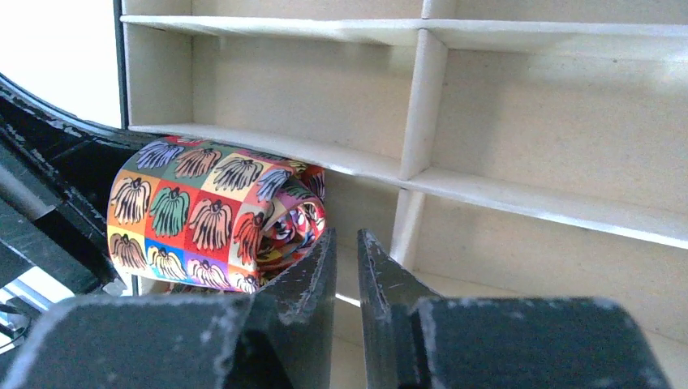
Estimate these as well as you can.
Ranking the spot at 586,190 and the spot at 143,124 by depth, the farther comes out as the spot at 143,124.
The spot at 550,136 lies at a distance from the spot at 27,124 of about 8.4 inches.
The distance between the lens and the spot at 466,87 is 6.3 inches.
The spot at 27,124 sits 5.3 inches from the camera.
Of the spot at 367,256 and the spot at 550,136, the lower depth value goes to the spot at 367,256.
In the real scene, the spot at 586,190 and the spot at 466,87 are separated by 2.7 inches, point to point.
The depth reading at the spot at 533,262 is 6.3 inches.
